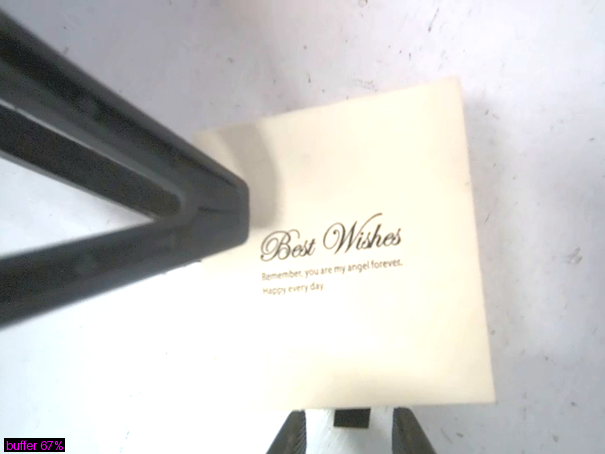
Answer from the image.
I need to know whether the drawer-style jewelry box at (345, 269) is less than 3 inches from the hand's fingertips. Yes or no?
Yes.
